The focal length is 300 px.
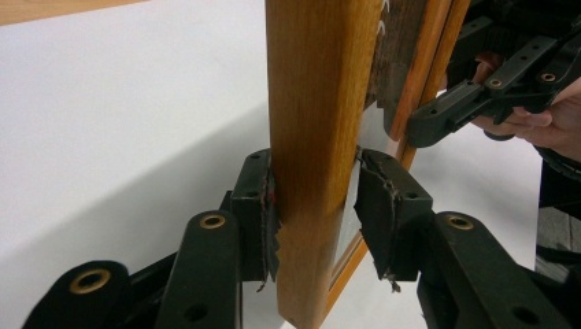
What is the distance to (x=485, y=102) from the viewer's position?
15.9 centimetres

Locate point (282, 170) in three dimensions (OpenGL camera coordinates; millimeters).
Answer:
(-2, -2, -88)

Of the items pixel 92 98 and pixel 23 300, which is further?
pixel 92 98

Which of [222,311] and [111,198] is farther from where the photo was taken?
[111,198]

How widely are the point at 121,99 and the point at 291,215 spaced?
225 mm

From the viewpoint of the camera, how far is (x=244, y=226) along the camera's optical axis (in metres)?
0.08

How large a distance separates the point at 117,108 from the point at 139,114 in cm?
1.7

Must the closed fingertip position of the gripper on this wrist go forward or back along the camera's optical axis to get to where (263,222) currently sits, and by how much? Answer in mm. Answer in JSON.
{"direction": "back", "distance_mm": 34}

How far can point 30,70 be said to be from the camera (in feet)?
0.80

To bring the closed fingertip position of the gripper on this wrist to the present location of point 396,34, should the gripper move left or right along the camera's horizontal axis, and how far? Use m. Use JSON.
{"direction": "right", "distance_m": 0.023}

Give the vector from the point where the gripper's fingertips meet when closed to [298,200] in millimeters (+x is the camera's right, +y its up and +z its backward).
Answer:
(-8, -9, 22)

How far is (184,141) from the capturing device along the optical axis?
0.797ft

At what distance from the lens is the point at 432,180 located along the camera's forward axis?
0.30m

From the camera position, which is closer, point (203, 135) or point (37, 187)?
point (37, 187)

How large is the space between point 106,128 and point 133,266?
115 mm

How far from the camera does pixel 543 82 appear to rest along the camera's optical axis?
0.15 meters

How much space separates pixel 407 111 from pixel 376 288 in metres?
0.13

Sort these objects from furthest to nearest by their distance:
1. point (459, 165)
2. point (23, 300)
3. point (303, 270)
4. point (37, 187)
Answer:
1. point (459, 165)
2. point (37, 187)
3. point (23, 300)
4. point (303, 270)

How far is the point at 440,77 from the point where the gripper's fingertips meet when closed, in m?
0.09

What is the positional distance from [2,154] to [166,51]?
171mm

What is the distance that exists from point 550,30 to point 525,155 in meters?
0.28

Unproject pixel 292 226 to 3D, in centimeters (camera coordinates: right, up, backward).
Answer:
(0.1, -2.0, -9.7)

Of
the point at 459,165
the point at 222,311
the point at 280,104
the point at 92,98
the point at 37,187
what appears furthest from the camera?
the point at 459,165

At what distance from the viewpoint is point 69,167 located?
201 millimetres

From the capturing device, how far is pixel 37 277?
15.9 cm

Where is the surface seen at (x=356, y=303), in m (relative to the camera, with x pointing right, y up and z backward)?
(0.045, -0.094, -0.201)

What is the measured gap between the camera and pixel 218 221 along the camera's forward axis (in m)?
0.07
